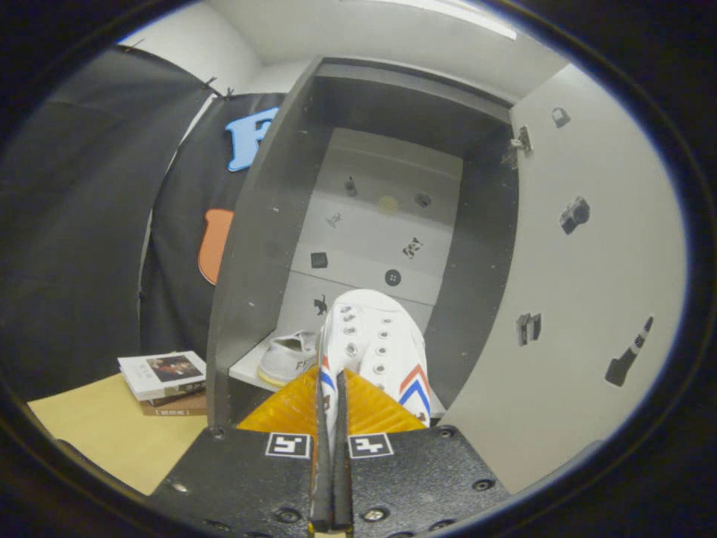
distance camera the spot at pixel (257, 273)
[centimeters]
about 34.7 cm
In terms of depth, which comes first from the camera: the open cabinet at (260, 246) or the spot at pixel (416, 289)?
the open cabinet at (260, 246)
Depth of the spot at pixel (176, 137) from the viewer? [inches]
about 27.3 in
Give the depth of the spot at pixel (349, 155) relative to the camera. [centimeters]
about 55.1 cm
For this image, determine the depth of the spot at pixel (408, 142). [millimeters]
about 553 mm
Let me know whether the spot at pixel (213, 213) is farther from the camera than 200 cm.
nope
